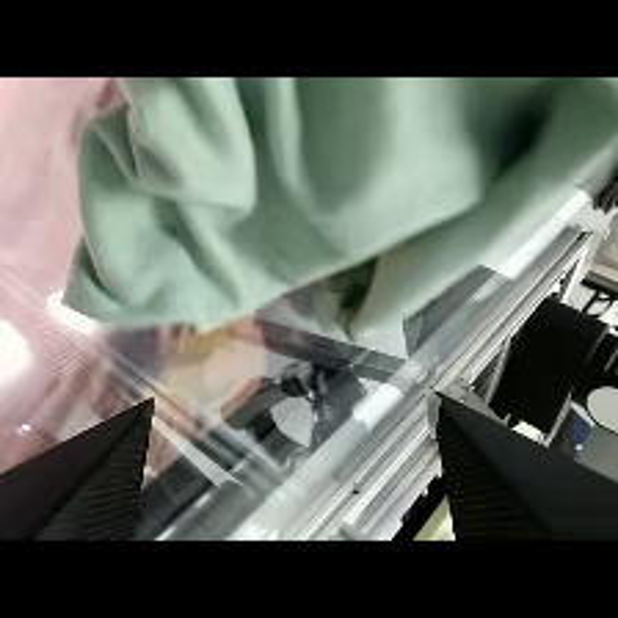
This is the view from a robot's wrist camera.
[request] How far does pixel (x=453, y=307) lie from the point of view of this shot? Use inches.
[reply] 21.6 inches.
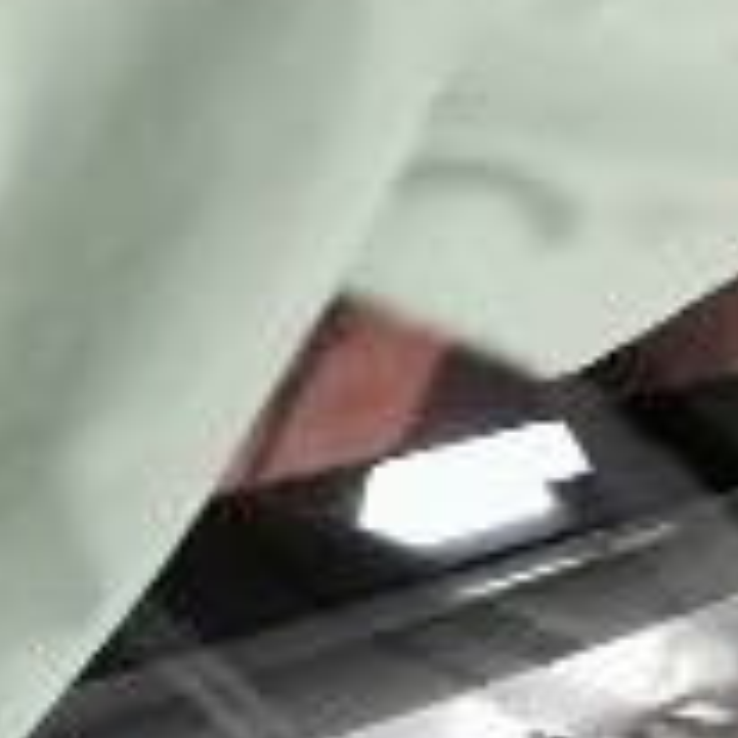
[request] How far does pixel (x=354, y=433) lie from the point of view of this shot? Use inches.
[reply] 15.7 inches.
